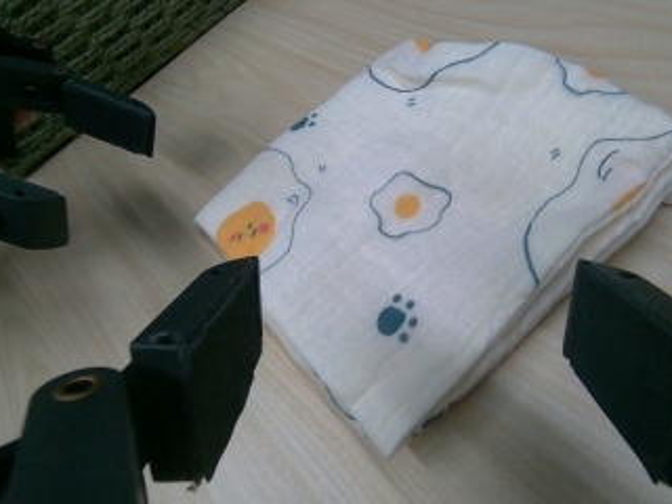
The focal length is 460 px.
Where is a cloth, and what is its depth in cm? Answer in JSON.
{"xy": [479, 169], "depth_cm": 17.5}
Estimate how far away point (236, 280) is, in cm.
8.4
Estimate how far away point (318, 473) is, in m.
0.149
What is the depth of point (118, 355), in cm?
20.1
